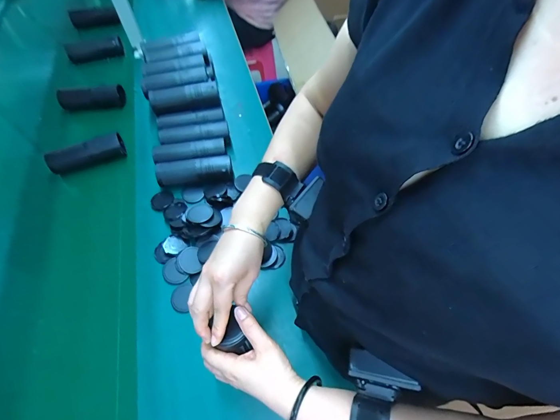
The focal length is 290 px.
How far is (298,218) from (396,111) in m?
0.20

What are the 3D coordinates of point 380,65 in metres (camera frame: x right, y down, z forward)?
(0.068, -0.098, 0.200)

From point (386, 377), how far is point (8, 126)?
4.205 feet

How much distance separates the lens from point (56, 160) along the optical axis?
2.230ft

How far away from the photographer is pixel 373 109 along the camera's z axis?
0.670 feet

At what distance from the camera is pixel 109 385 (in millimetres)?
772

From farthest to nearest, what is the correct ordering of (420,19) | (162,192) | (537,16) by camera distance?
(162,192)
(420,19)
(537,16)

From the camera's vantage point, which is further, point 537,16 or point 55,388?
point 55,388

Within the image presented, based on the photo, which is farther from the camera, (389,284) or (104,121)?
(104,121)

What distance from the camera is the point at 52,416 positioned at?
0.71 metres

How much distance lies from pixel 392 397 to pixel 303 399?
0.09 m

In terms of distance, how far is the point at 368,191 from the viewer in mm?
200

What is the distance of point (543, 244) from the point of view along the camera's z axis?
13.0 cm

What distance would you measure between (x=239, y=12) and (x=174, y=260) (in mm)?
1423

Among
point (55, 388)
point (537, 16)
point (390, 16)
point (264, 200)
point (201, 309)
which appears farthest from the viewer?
point (55, 388)

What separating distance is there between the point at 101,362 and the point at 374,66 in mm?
931

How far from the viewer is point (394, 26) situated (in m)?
0.20

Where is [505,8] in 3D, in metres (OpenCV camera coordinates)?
(0.115, -0.103, 0.150)

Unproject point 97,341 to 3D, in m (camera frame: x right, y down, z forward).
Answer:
(-0.487, 0.352, 0.783)

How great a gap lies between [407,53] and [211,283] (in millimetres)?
278

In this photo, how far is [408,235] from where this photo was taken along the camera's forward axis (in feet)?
0.57

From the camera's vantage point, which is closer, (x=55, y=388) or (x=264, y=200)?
(x=264, y=200)

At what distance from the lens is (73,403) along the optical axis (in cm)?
73.7
